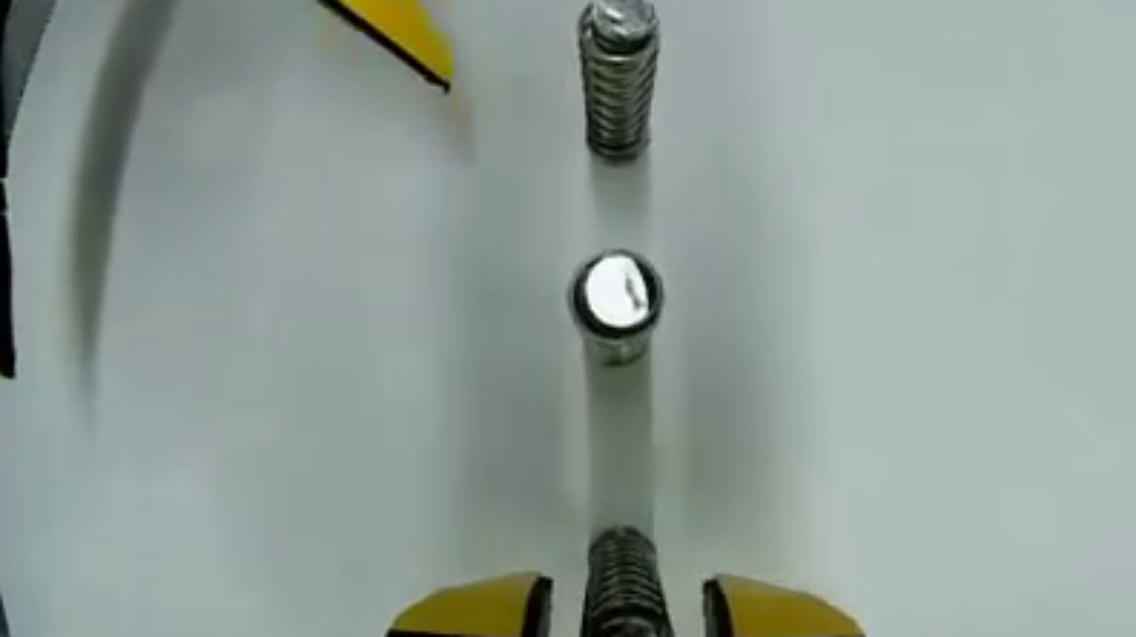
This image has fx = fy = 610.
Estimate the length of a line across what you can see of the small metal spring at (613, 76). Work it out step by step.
True size ~ 1.4 cm
Opposite edges: (583, 76), (655, 76)
Size in the image = 655 - 583 = 72 px
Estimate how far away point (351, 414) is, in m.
0.146
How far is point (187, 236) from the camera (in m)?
0.151
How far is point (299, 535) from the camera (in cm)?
14.2
